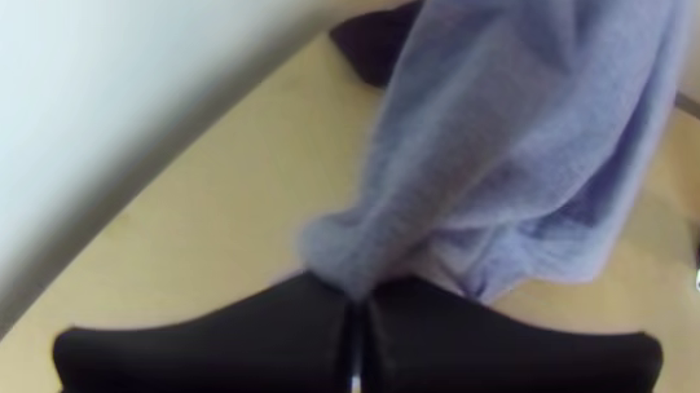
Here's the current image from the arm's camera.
nearer the camera, the spot at (39, 260) or the spot at (638, 203): the spot at (638, 203)
camera depth of the spot at (264, 113): 597mm
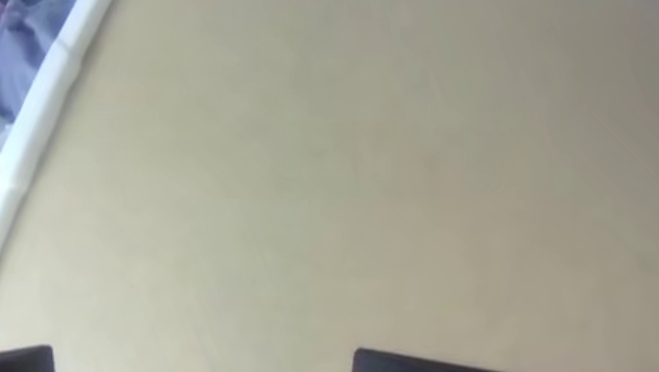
camera depth of the blue garment at (21, 57): 385mm
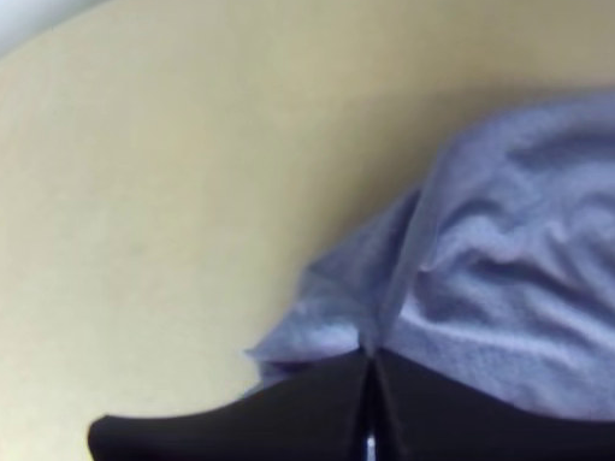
camera depth of the spot at (413, 18): 218mm
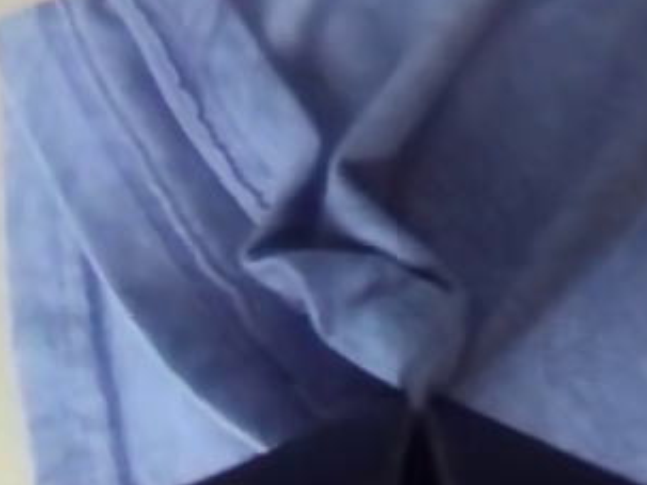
camera depth of the spot at (556, 13): 172mm
